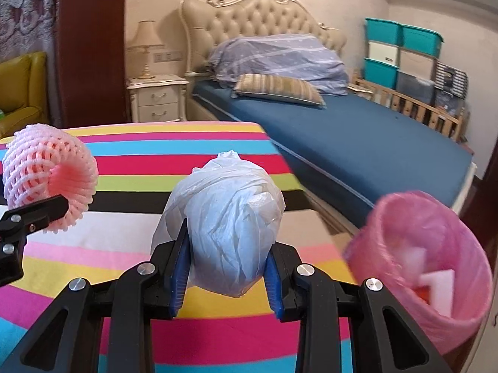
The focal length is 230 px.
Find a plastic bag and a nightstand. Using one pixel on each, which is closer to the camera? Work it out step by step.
Plastic bag: pixel (232, 205), depth ≈ 9.6 cm
Nightstand: pixel (157, 99), depth ≈ 161.0 cm
Comparison: 9.6 < 161.0
Closer: plastic bag
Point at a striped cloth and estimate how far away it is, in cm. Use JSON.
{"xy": [225, 351], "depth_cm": 12.9}
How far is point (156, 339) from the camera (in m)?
0.132
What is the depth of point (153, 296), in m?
0.066
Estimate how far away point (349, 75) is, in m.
2.691
